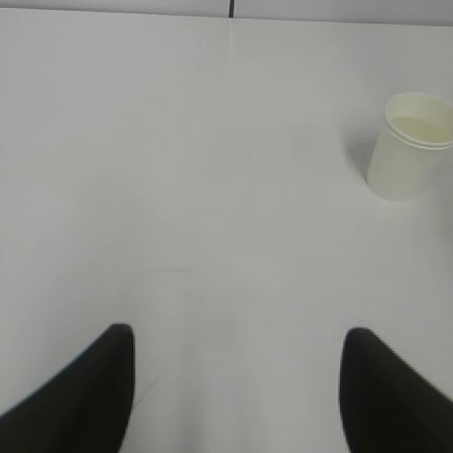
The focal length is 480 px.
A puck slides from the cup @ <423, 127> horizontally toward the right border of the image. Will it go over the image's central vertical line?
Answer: no
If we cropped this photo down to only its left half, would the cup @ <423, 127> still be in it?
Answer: no
